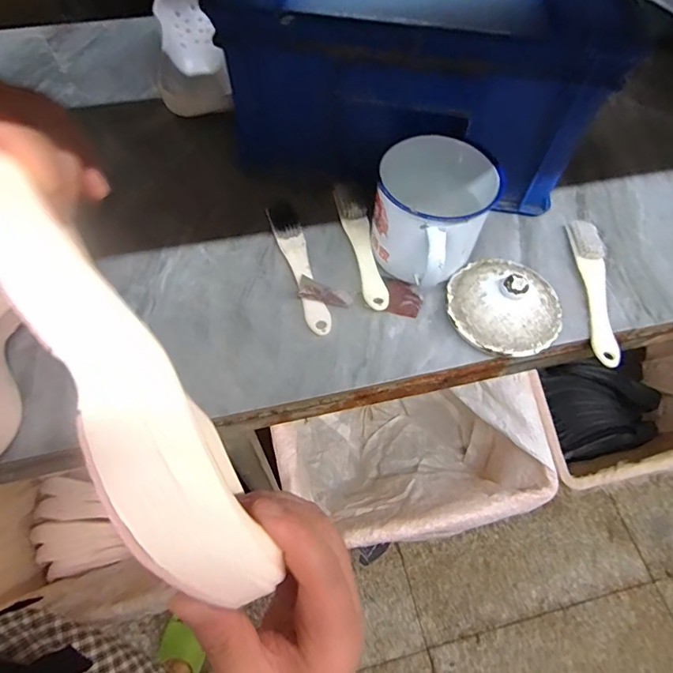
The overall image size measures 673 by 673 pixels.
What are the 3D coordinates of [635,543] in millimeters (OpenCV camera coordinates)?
(811, 560, 1226)

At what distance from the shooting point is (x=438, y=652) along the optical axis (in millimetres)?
1091

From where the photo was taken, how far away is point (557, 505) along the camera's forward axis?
1277 mm

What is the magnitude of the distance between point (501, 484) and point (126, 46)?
36.55 inches

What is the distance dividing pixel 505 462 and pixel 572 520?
0.593 meters

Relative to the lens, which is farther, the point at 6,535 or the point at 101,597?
the point at 6,535

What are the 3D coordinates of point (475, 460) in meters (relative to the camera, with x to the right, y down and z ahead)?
(0.297, 0.263, 0.962)

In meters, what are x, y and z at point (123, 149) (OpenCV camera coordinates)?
(-0.242, -0.213, 0.515)

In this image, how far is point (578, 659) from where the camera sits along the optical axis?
1100 millimetres

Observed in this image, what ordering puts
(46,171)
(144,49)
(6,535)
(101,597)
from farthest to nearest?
(6,535), (101,597), (144,49), (46,171)

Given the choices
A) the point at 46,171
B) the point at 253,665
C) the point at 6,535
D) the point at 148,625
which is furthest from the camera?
the point at 148,625

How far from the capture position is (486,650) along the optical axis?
42.87 inches

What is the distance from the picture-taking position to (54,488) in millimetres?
1032

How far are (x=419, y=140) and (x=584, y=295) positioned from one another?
0.216 m

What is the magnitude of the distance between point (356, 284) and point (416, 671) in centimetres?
107.0

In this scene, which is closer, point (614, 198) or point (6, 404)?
point (6, 404)

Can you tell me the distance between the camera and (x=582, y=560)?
47.43 inches

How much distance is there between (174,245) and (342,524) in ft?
1.812

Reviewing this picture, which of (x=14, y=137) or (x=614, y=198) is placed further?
(x=614, y=198)

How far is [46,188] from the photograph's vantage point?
0.211m

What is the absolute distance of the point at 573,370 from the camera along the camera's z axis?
41.28 inches

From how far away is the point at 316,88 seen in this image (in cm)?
39.3

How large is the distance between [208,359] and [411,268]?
0.662ft
